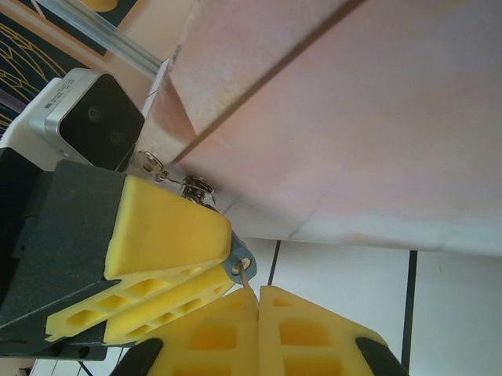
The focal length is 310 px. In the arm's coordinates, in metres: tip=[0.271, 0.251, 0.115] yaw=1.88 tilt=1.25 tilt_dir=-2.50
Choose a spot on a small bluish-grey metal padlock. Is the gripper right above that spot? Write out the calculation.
Small bluish-grey metal padlock: pixel (235, 262)
Spot straight below the gripper: (405, 349)
Error right in the image ≈ -0.013 m
Error up in the image ≈ 0.019 m
Image right, in the arm's axes = (cos(yaw), sin(yaw)) = (cos(1.88), sin(1.88)) = (-0.304, 0.953)
Image up, in the arm's axes = (-sin(yaw), cos(yaw)) = (-0.953, -0.304)
Move = error right × image right + error up × image up = -0.013 × (-0.304, 0.953) + 0.019 × (-0.953, -0.304) = (-0.014, -0.018) m
Target = tip + move = (0.271, 0.251) + (-0.014, -0.018) = (0.257, 0.233) m
Length of the move = √((-0.014)² + (-0.018)²) = 0.023 m
Lined up (within 0.02 m)? 0.023 ≥ 0.02, so no
